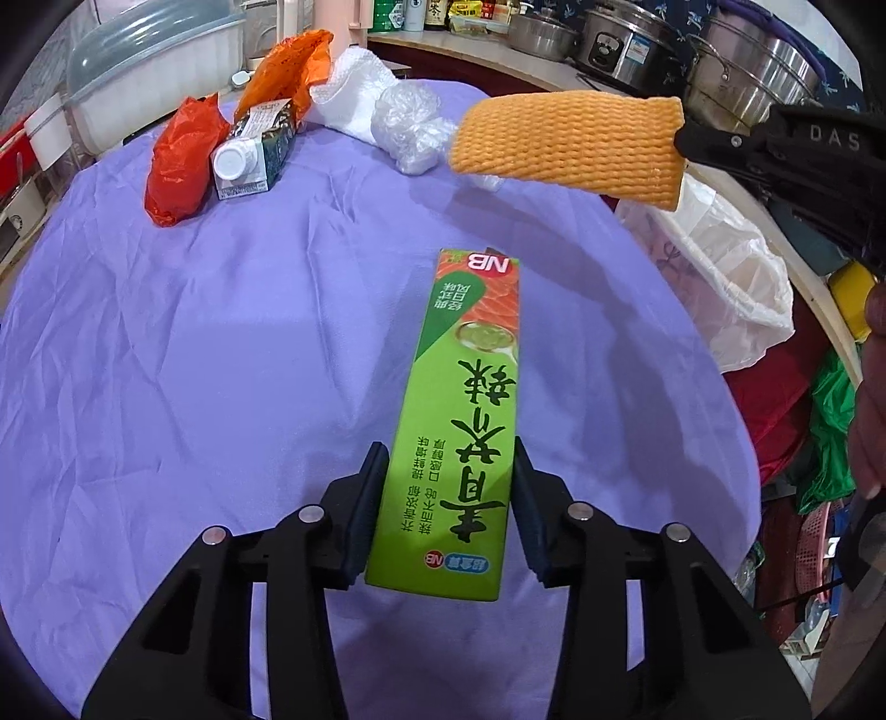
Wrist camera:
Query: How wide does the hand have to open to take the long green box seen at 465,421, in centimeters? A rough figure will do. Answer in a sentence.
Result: The physical width of the long green box seen at 465,421 comes out to 4cm.
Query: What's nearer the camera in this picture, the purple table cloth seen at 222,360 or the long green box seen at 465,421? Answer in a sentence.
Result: Looking at the purple table cloth seen at 222,360 and the long green box seen at 465,421, what sits nearer the lens is the long green box.
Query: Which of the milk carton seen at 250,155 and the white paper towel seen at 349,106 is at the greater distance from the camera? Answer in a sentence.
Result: Checking the milk carton seen at 250,155 against the white paper towel seen at 349,106, the farther from the camera turns out to be the white paper towel.
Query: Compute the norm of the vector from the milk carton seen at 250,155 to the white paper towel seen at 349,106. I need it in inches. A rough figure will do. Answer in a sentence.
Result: The direct distance between the milk carton seen at 250,155 and the white paper towel seen at 349,106 works out to 5in.
